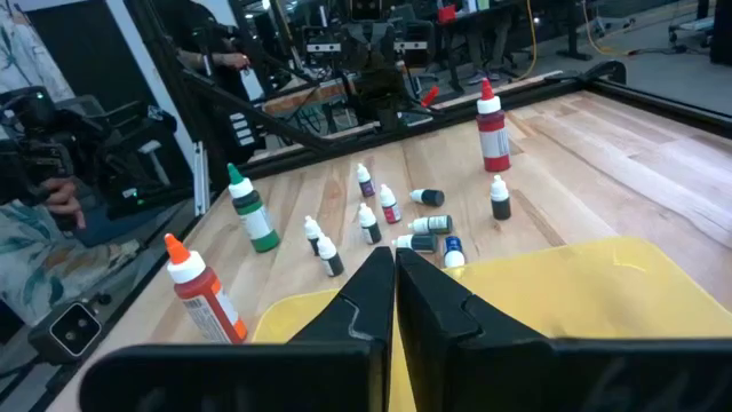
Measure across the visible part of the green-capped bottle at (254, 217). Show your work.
Actual size ≈ 11.8 cm
Edge pixels: (230, 164), (269, 249)
Apparent size = √((269 − 230)² + (249 − 164)²) = 94 px
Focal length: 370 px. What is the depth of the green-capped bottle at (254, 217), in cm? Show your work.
Depth = focal length × actual size ÷ apparent size = 370 × 11.8 ÷ 94 = 46.4 cm
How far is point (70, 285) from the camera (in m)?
2.469
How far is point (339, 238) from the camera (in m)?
0.462
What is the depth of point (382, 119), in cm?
72.2
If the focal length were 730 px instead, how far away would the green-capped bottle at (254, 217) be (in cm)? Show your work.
Depth = focal length × actual size ÷ apparent size = 730 × 11.8 ÷ 94 = 91.6 cm
